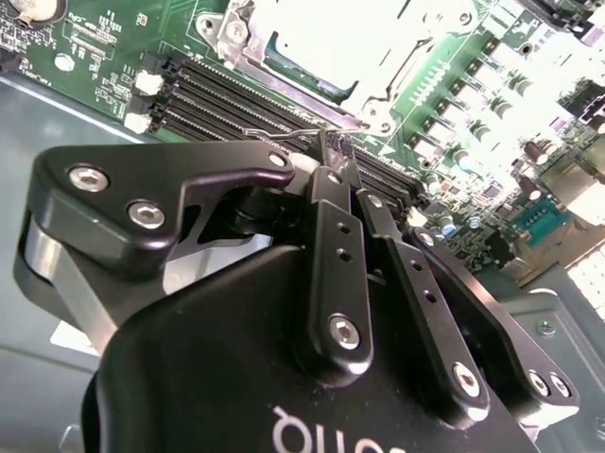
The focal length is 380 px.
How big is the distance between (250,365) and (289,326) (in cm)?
1.3

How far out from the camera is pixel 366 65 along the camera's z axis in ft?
0.53

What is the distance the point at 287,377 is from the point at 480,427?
0.04 meters

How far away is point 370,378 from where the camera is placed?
7.2 cm

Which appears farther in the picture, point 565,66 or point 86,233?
point 565,66

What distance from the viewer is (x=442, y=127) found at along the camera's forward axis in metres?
0.18

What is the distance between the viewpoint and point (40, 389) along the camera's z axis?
97 mm

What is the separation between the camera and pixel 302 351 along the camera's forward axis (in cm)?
6.7

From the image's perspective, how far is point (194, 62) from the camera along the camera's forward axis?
0.17 m

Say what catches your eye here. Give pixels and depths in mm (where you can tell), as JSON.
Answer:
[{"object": "silvery cpu cover", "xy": [302, 94], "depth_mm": 176}, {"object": "thin wire locking lever", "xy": [274, 133]}]

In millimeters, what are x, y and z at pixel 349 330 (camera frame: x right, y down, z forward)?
(9, 20, 71)

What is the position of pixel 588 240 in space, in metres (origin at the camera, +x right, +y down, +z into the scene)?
(0.148, 0.008, 0.190)

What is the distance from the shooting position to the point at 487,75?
0.537 feet

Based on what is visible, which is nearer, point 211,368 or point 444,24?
point 211,368

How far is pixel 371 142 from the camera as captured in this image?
192mm

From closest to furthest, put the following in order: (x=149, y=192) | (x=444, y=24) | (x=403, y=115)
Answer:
1. (x=149, y=192)
2. (x=444, y=24)
3. (x=403, y=115)

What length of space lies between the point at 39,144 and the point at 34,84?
0.04 metres
